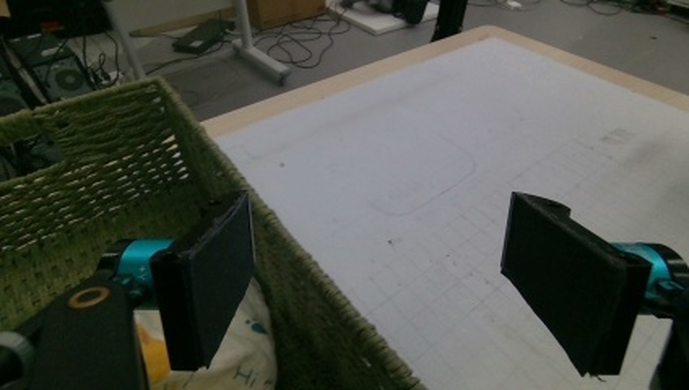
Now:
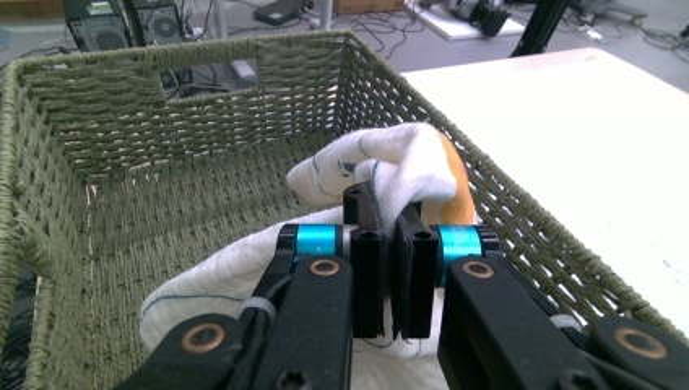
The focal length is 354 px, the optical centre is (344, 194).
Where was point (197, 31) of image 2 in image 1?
[114, 76]
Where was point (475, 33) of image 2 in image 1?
[399, 23]
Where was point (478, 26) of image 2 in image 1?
[402, 16]
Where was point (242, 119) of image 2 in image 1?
[64, 197]
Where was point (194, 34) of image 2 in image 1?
[111, 80]
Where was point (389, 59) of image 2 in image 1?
[316, 67]
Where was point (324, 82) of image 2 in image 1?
[153, 136]
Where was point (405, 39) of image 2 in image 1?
[332, 42]
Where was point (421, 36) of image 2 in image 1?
[348, 36]
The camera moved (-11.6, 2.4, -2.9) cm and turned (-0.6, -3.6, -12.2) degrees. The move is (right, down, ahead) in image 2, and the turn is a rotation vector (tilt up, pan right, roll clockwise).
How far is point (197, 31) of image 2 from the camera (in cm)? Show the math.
Same point in image 1: (114, 76)
Lens distortion: small
Corrected for the turn = (114, 76) rotated by (0.6, 3.6, 12.2) degrees = (172, 34)
Parallax in x = 172 - 197 = -25 px
Pixels from centre = 172 - 344 = -172 px
Depth = (focal length · move right - pixels from centre · move ahead) / parallax = (354 · (-11.6) - (-172) · (-2.9)) / (-25) = (-4106.4 - 498.8) / (-25) = -4605.2 / (-25) = 184.2 cm
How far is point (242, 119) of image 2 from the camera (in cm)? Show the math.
Same point in image 1: (64, 197)
Lens distortion: small
Corrected for the turn = (64, 197) rotated by (0.6, 3.6, 12.2) degrees = (104, 139)
Parallax in x = 104 - 242 = -138 px
Pixels from centre = 104 - 344 = -240 px
Depth = (focal length · move right - pixels from centre · move ahead) / parallax = (354 · (-11.6) - (-240) · (-2.9)) / (-138) = (-4106.4 - 696) / (-138) = -4802.4 / (-138) = 34.8 cm
